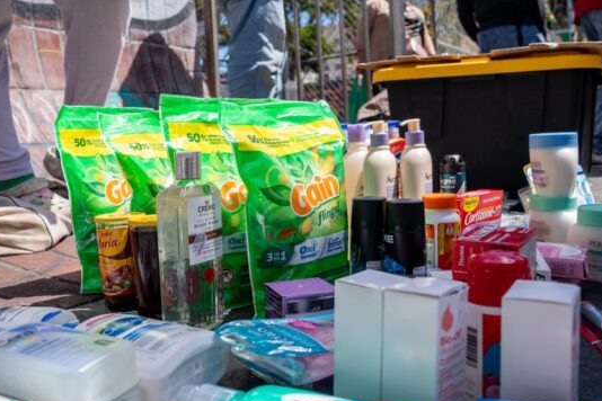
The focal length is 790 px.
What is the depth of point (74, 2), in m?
1.809
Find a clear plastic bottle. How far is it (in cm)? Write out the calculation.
Pixel: (192, 247)
Edges: (187, 152), (194, 326)
Size in pixels = sqrt((194 - 187)^2 + (326 - 152)^2) = 174 px
Actual size: about 23.9 cm
Distance from the camera = focal length * actual size / size in pixels = 790 * 23.9 / 174 = 108.5 cm
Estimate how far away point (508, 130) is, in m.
1.876
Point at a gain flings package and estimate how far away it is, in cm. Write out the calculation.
Pixel: (290, 189)
Edges: (279, 104), (301, 277)
Size in pixels = sqrt((301 - 279)^2 + (277 - 104)^2) = 174 px
Actual size: about 25.7 cm
Distance from the camera = focal length * actual size / size in pixels = 790 * 25.7 / 174 = 116.7 cm
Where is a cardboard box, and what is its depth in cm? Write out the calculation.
Pixel: (360, 335)
Edges: (355, 400), (365, 270)
Size in pixels = sqrt((365 - 355)^2 + (400 - 270)^2) = 130 px
Actual size: about 13.7 cm
Distance from the camera = focal length * actual size / size in pixels = 790 * 13.7 / 130 = 83.3 cm
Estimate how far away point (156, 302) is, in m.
1.130
